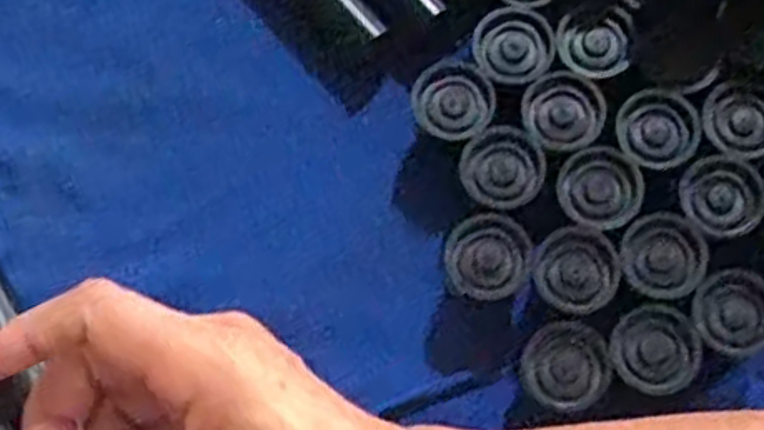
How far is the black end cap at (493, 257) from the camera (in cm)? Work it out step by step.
Endpoints: (442, 257), (531, 257)
Physical size ≈ 3.6 cm
Apparent size = 531 - 442 = 89 px
Focal length ≈ 930 px
Distance from the camera = focal length × physical size / apparent size = 930 × 3.6 / 89 = 37.6 cm
